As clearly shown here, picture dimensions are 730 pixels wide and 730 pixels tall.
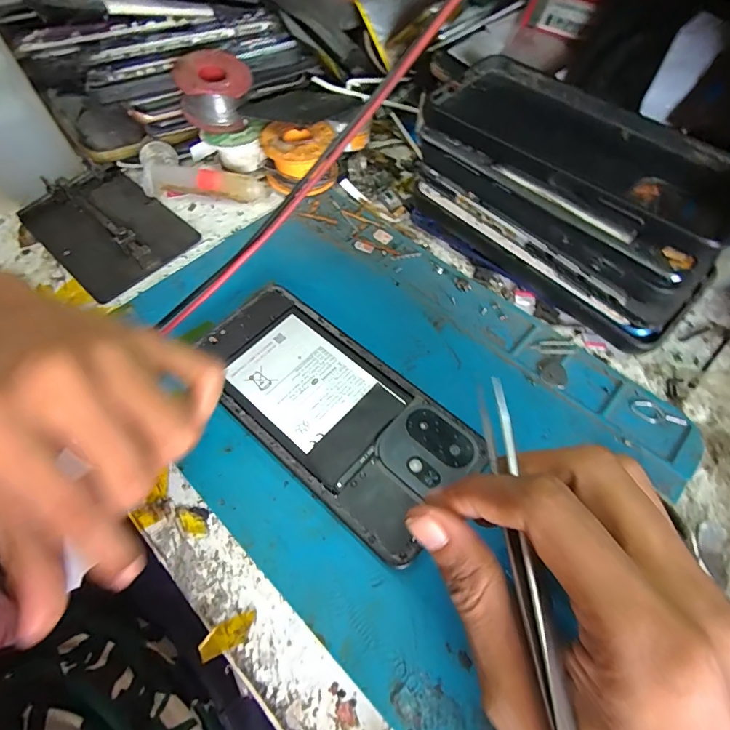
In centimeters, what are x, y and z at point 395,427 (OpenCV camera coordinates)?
(1.5, 3.1, 20.5)

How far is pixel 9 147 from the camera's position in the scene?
0.908ft

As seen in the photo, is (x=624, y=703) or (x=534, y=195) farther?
(x=534, y=195)

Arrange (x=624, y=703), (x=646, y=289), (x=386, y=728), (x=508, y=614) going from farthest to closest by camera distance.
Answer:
(x=646, y=289), (x=386, y=728), (x=508, y=614), (x=624, y=703)

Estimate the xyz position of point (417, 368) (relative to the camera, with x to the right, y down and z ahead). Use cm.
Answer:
(3.0, 0.2, 23.2)

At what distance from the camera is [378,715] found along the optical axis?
0.157 meters

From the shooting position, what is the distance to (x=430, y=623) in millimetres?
170

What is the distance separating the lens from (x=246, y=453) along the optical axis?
0.685 feet

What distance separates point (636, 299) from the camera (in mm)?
201

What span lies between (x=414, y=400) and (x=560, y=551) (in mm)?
114

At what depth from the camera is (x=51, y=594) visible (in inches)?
5.74

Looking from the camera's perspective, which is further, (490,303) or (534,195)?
(490,303)

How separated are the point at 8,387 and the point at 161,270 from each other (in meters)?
0.165

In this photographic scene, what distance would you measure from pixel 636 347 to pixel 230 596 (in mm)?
235

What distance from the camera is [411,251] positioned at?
0.907 ft

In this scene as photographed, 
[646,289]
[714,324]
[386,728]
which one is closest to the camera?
[386,728]

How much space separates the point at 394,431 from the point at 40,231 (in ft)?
0.969

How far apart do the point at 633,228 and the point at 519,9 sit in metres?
0.215

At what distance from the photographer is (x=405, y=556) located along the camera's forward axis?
6.93 inches

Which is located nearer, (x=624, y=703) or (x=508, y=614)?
(x=624, y=703)

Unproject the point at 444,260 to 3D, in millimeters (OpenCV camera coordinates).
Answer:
(53, -70, 274)

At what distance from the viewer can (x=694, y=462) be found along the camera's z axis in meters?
0.202

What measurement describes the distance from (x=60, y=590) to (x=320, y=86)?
37.1 centimetres
